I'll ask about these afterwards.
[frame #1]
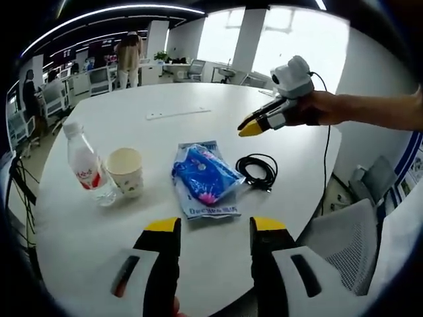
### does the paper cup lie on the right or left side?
Left

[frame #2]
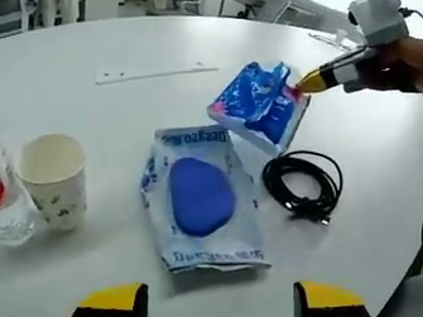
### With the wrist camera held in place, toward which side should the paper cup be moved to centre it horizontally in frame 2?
Right

